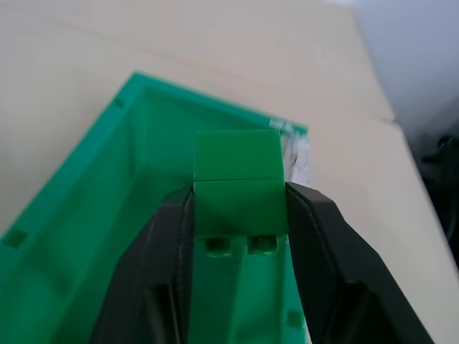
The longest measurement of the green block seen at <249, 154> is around 3.0 cm.
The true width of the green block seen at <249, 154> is 1.8 cm.
